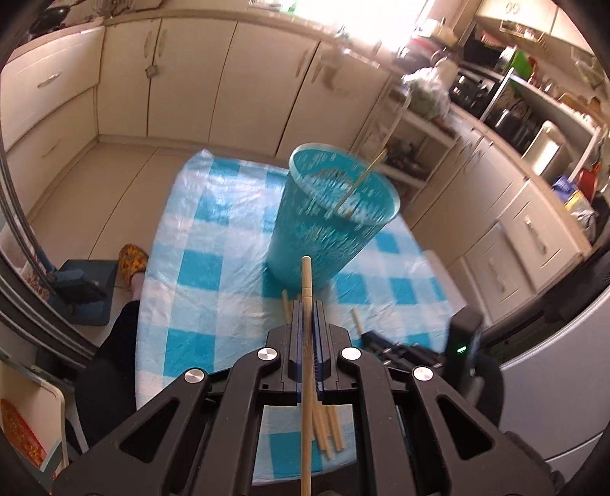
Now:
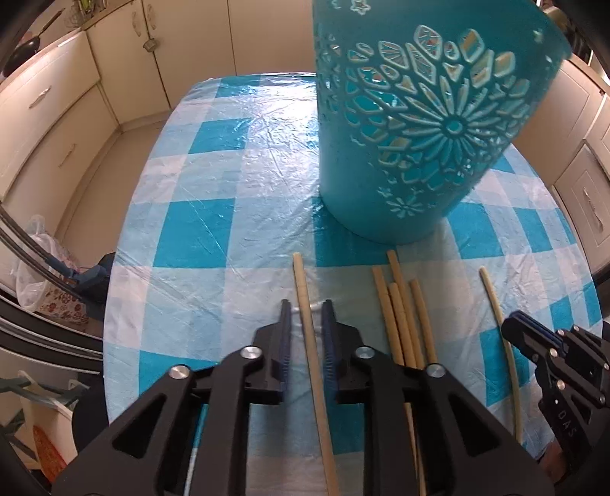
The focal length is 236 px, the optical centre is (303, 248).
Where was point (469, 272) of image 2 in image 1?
[342, 311]
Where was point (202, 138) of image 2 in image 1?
[202, 208]
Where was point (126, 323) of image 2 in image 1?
[158, 312]
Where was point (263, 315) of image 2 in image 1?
[236, 315]
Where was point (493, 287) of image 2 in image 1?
[359, 319]
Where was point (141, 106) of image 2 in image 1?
[122, 124]
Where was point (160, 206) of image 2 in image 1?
[178, 250]
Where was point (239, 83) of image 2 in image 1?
[225, 166]
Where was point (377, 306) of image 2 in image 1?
[289, 318]
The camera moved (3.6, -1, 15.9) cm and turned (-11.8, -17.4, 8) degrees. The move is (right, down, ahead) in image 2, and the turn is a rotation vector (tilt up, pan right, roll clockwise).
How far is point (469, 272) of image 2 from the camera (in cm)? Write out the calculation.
Same point in image 1: (342, 311)
Lens distortion: too large to triangulate
Estimated depth ~ 14.3 cm
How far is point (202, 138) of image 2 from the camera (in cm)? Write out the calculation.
Same point in image 1: (202, 208)
Lens distortion: too large to triangulate
Estimated depth ~ 19.8 cm
